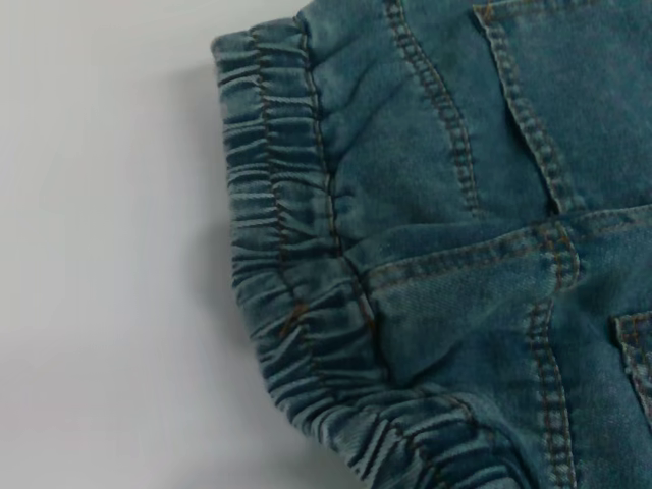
What is the range offset of point [499, 176] behind point [393, 455]?
A. 2.9 cm B. 1.5 cm C. 10.2 cm D. 5.4 cm
D
distance from the gathered waistband near [296, 307] to point [121, 226]?
A. 13.0 cm B. 8.4 cm
B
Estimate depth: the gathered waistband near [296, 307].
A. 3.3 cm B. 24.5 cm C. 6.4 cm D. 12.5 cm
B
Next: point [420, 30] or point [416, 300], which is closer to the camera?
A. point [420, 30] B. point [416, 300]
B
